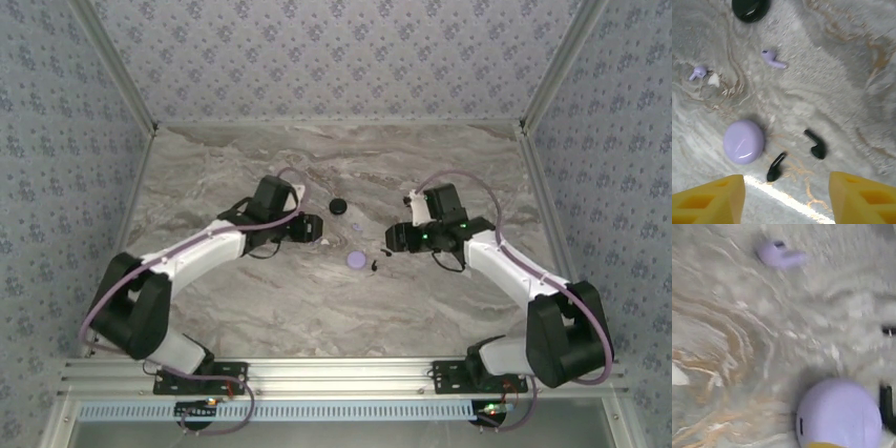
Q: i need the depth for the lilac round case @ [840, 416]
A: 8.7 inches
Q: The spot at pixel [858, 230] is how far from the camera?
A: 10.6 inches
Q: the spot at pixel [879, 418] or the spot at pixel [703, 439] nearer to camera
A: the spot at pixel [703, 439]
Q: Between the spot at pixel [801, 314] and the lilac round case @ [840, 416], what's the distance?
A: 2.4 inches
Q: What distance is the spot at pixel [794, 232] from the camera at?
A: 9.5 inches
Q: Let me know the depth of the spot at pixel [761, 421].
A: 8.5 inches
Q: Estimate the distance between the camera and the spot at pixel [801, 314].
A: 9.4 inches
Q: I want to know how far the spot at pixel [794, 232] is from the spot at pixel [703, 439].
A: 5.1 inches
